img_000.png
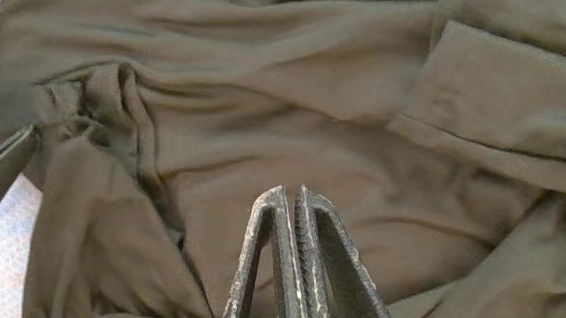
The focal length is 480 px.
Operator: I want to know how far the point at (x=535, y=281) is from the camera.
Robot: 27.2 cm
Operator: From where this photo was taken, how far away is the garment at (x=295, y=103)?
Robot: 29.8 cm
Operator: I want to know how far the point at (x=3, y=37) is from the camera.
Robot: 35.4 cm
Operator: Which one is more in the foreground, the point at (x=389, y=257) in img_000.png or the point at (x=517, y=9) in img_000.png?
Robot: The point at (x=517, y=9) in img_000.png
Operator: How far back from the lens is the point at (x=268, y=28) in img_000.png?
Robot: 30.1 cm
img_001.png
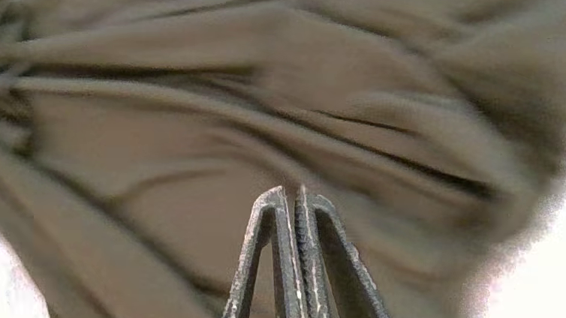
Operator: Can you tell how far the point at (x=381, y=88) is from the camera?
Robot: 29.7 cm
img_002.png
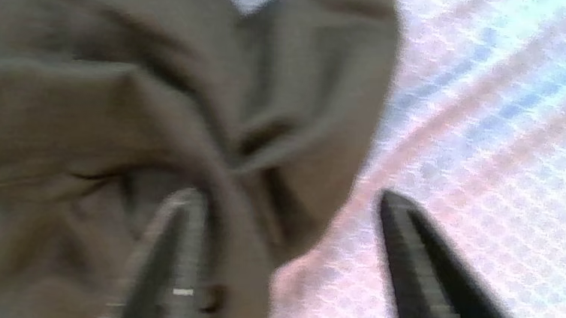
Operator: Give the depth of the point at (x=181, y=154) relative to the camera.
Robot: 13.3 cm
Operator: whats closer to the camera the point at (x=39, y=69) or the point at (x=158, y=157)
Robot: The point at (x=39, y=69)
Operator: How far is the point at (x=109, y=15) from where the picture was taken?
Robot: 12.5 cm
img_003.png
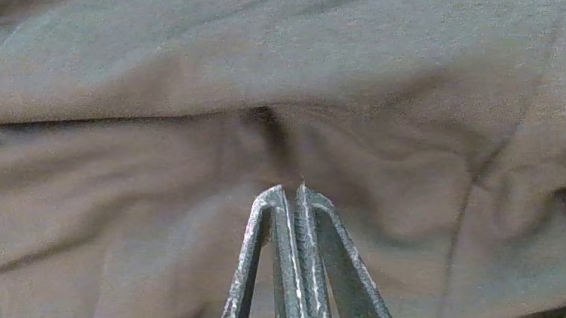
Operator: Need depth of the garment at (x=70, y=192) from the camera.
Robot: 22.7 cm
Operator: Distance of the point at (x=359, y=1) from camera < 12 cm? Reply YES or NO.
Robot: NO
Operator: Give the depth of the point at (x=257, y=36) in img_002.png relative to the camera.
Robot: 15.8 cm
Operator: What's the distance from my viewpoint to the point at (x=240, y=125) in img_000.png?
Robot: 32.3 cm
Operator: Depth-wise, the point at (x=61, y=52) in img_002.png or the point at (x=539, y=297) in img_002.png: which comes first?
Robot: The point at (x=61, y=52) in img_002.png
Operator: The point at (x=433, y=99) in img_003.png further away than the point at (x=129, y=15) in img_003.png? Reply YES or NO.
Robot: NO
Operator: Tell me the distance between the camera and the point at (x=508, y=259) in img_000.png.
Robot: 27.6 cm
